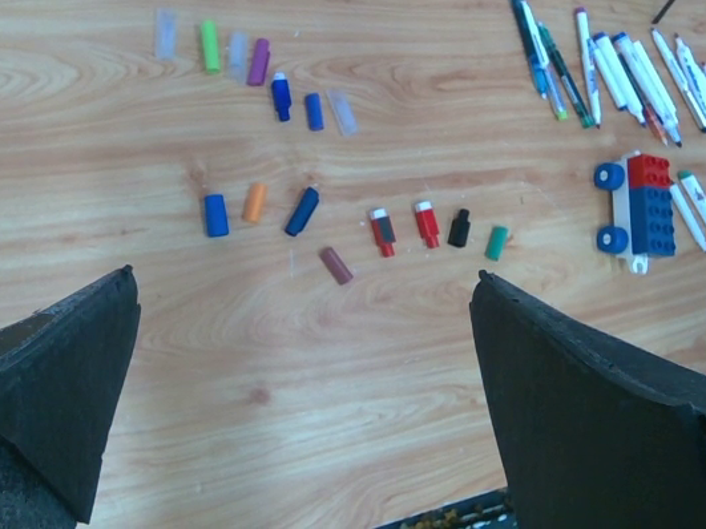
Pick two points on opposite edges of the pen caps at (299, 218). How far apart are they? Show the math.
Real size: about 4.4 cm
Edge pixels: (290, 236), (316, 188)
Apparent size = sqrt((316 - 290)^2 + (236 - 188)^2) = 55 px
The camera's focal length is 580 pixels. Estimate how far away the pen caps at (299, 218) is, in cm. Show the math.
Depth = focal length * real size / apparent size = 580 * 4.4 / 55 = 46.4 cm
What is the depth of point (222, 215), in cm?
43.7
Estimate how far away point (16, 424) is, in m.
0.085
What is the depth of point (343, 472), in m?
0.441
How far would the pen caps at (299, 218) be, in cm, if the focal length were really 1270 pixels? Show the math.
Depth = focal length * real size / apparent size = 1270 * 4.4 / 55 = 101.6 cm
